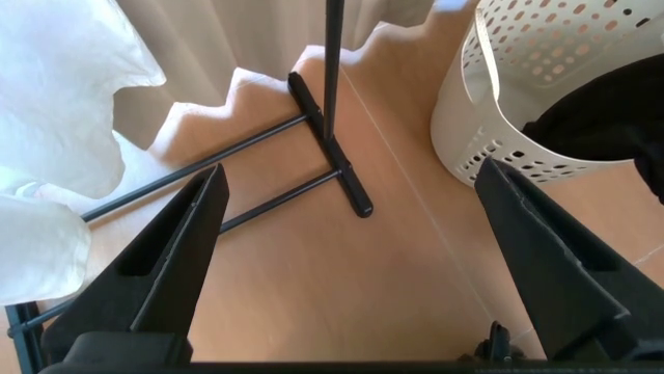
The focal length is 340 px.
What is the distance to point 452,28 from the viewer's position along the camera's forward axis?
94.4cm

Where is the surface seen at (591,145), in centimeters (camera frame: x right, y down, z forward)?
(42.9, -6.8, 55.1)

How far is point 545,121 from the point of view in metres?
0.712

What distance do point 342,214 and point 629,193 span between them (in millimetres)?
703

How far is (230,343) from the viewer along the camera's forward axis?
0.708 m

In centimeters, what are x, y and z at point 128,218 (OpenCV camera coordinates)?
(-46.4, 7.2, 77.9)

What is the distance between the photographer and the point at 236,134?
84.9 cm

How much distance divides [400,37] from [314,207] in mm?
529

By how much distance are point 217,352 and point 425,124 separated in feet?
2.332

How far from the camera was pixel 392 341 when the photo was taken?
71.9cm

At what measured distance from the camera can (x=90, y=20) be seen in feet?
1.345

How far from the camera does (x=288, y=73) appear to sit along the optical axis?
0.860m

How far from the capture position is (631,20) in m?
0.636

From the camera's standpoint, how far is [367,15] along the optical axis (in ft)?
2.577

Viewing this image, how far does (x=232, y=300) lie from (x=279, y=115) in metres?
0.455

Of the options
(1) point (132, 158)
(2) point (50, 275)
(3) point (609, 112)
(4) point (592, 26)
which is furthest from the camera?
(1) point (132, 158)

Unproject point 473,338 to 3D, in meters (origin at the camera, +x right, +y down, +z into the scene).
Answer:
(0.308, 0.323, 0.723)

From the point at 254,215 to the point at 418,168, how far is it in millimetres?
405

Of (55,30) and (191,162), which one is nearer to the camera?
(55,30)

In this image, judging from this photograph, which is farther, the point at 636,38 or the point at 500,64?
the point at 500,64

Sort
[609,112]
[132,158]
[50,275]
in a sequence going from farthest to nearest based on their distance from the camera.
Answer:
1. [132,158]
2. [609,112]
3. [50,275]

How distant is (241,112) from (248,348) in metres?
0.553

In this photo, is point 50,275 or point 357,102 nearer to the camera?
point 50,275
